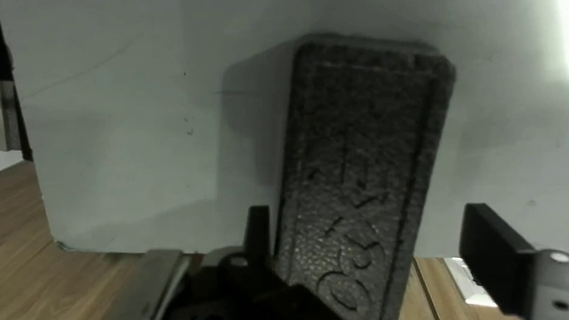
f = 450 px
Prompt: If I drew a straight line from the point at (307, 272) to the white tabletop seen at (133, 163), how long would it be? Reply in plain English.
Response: Around 0.086 m, point to point.

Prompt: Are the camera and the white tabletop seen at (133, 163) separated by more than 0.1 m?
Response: yes

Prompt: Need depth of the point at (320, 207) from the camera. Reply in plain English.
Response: 0.153 m or so.

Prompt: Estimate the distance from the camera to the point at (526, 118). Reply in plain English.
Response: I'd say 0.166 m.

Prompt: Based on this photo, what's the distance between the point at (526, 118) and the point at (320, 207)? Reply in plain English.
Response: Just about 0.085 m.

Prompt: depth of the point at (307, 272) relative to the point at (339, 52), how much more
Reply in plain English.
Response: Just about 0.022 m.

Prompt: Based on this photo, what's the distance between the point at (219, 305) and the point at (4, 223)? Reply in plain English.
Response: 0.885 m

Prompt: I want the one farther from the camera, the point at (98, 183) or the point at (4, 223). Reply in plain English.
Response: the point at (4, 223)

